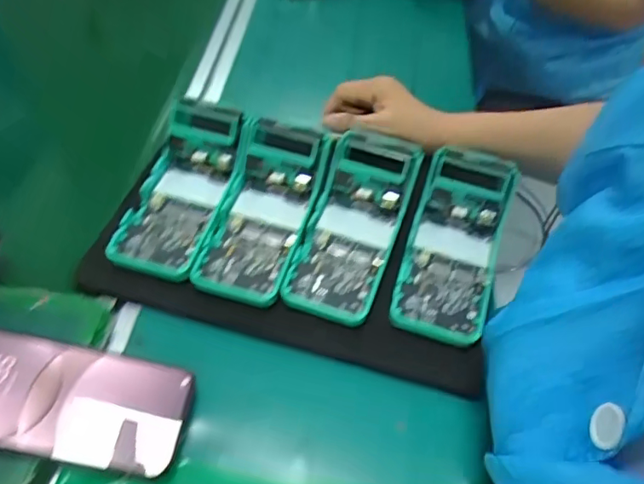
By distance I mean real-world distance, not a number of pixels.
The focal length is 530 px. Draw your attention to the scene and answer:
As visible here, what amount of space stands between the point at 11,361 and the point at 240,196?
0.756ft

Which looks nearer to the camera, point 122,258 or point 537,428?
point 537,428

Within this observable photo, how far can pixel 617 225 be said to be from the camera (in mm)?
277

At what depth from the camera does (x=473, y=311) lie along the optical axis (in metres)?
0.435

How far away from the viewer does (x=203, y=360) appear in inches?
16.97

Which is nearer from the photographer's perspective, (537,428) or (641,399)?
(641,399)

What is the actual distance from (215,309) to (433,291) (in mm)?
183

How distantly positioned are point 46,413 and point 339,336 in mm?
217

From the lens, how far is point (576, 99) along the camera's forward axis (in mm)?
944

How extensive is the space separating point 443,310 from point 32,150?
165.2 cm

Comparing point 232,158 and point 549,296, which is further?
point 232,158

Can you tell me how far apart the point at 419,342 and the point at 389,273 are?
0.065 meters

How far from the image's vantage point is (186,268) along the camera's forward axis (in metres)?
0.438

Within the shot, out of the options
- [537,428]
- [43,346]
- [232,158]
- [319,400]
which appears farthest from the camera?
[232,158]

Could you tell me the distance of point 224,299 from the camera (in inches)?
17.37

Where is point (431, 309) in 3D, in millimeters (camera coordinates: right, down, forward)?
(90, 55, 433)

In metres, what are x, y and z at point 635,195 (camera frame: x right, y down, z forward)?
(0.163, -0.024, 0.276)

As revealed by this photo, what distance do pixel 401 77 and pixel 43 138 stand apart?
139.8 cm

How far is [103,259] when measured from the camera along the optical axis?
1.474 feet

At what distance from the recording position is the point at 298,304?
1.413 ft

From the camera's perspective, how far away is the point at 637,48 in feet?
2.995

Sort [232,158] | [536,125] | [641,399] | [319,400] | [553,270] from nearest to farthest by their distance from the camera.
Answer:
[641,399]
[553,270]
[319,400]
[232,158]
[536,125]

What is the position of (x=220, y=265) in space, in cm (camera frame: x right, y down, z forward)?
(-8.7, 2.0, 45.0)
